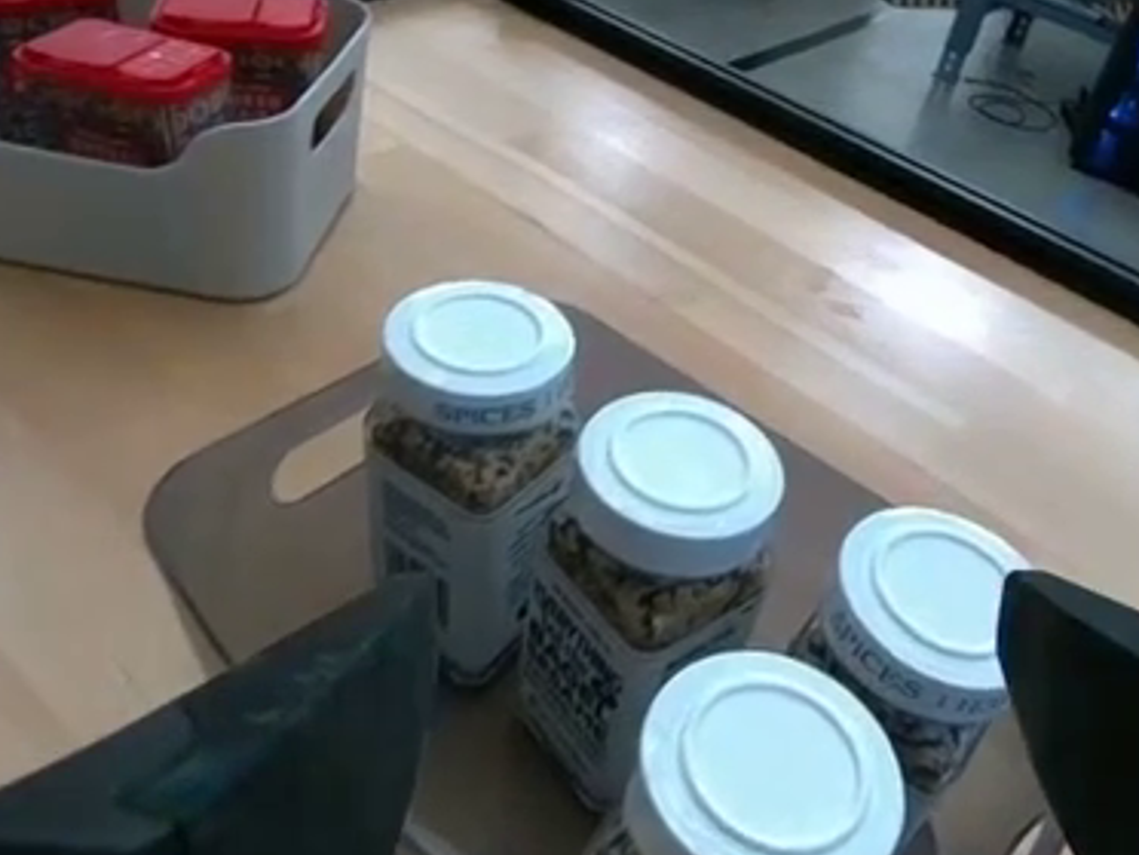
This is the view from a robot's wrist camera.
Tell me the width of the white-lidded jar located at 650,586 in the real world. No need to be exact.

About 5 cm, judging by the image.

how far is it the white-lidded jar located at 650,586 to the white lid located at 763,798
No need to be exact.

Roughly 6 cm.

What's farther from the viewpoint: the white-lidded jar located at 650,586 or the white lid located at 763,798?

I think the white-lidded jar.

